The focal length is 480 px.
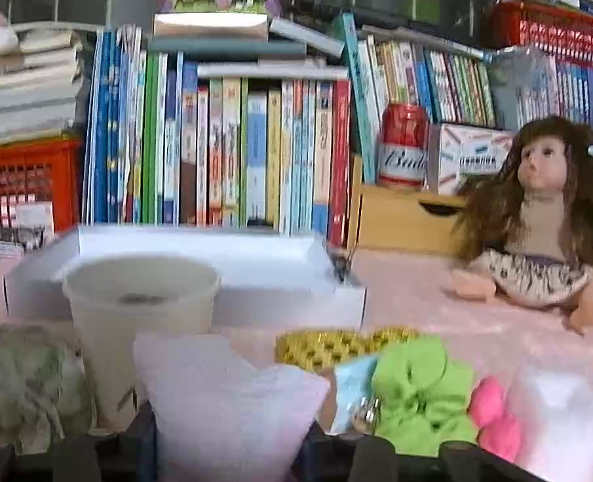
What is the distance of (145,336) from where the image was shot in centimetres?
13.4

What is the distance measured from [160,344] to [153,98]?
56.0 cm

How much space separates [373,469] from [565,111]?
2.459 feet

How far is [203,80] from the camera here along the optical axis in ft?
2.072

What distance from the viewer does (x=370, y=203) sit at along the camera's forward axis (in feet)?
2.133

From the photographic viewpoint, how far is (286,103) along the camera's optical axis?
0.654 meters

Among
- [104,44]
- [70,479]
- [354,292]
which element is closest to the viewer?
[70,479]

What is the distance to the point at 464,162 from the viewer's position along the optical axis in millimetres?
644

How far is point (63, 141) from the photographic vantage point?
572 millimetres

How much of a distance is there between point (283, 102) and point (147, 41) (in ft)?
0.664

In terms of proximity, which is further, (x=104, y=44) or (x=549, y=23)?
(x=549, y=23)

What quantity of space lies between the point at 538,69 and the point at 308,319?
49.4cm

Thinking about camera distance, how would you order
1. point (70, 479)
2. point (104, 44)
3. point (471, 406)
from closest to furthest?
point (70, 479) → point (471, 406) → point (104, 44)

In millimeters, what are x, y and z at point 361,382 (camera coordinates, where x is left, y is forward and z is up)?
(-35, 245, -72)

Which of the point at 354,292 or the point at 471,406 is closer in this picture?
the point at 471,406

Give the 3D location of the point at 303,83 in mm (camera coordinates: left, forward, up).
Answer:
(-14, 646, 215)

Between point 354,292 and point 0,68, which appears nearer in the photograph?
point 354,292

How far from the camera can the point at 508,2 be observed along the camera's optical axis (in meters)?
0.660

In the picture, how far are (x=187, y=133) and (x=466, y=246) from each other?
41.3 cm

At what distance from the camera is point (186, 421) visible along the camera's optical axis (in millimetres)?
110

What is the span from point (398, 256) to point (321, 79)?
255 mm

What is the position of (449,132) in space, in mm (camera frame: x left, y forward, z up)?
(-212, 637, 149)

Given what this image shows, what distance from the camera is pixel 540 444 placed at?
0.621 feet
